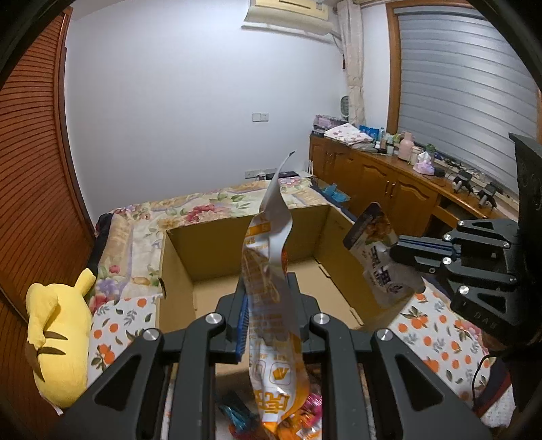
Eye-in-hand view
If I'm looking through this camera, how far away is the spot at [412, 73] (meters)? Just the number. 1.13
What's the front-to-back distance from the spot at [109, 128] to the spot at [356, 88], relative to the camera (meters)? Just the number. 0.31
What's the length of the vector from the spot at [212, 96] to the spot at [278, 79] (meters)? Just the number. 0.67
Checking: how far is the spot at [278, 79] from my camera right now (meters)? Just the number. 1.69
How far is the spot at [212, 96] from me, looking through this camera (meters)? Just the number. 1.57
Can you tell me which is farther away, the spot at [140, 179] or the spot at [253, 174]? spot at [253, 174]
